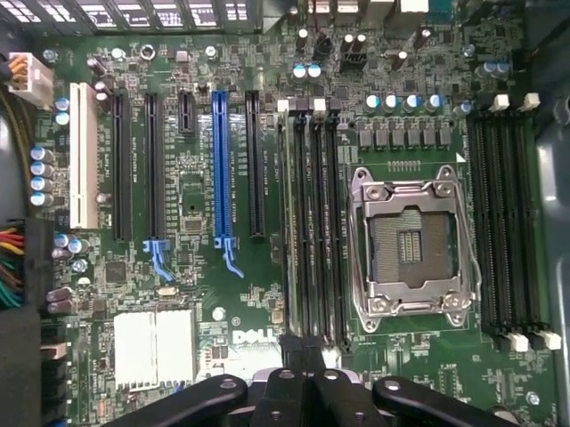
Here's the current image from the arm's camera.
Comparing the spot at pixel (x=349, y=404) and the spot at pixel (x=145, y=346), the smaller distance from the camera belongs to the spot at pixel (x=349, y=404).
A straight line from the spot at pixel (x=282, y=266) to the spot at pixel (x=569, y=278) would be 0.176 metres long.
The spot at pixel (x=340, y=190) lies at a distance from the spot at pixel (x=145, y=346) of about 0.148 metres.
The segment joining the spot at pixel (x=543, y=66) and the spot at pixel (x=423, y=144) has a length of 0.092 metres.
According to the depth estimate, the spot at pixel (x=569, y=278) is 0.212 metres from the camera.
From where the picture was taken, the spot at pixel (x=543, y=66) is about 0.222 metres away.
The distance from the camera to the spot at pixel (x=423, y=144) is 0.222 metres.
